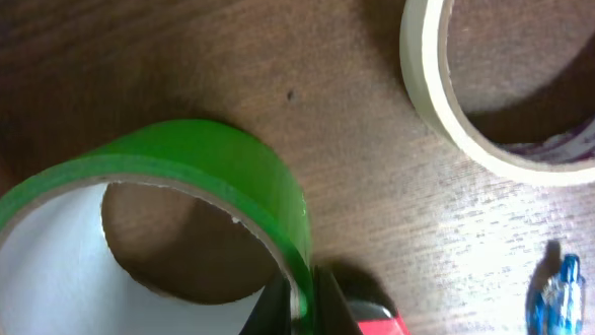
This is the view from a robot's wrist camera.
The depth at pixel (476,147) is ninety-seven millimetres.
In this image, the depth of pixel (347,155) is roughly one hundred twenty-five millimetres.
The real-world distance between pixel (584,86) and pixel (347,155) is approximately eighty-six millimetres.
In the comparison between pixel (13,162) and pixel (467,40), the closer to the camera is pixel (467,40).
The depth of pixel (587,184) is one hundred twenty-five millimetres.
Seen from the camera, pixel (157,94) lies at a depth of one hundred twenty millimetres.
